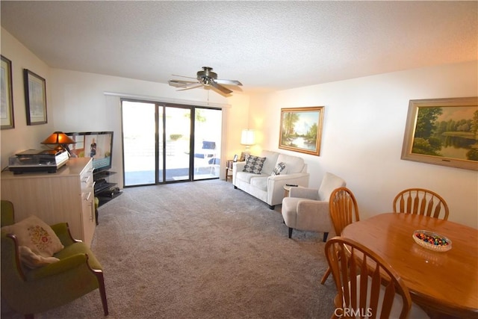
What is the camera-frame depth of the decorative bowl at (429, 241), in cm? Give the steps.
Opposite edges: (412, 234), (451, 247)
Actual size parallel to the image plane ~ 29.2 cm
Size in the image = sqrt((451 - 412)**2 + (247 - 234)**2) = 41 px
Focal length ~ 220 px
Depth = focal length * actual size / size in the image = 220 * 29.2 / 41 = 156.7 cm
